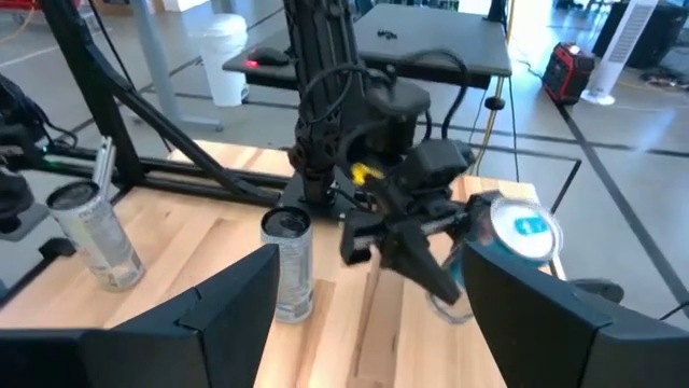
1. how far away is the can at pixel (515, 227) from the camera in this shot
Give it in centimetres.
Roughly 23.9 centimetres from the viewpoint.
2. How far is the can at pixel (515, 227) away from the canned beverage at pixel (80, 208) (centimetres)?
Approximately 44.8 centimetres.
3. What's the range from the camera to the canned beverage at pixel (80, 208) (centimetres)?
The canned beverage at pixel (80, 208) sits about 39.6 centimetres away.
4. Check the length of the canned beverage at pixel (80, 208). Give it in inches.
Roughly 6.3 inches at its longest.
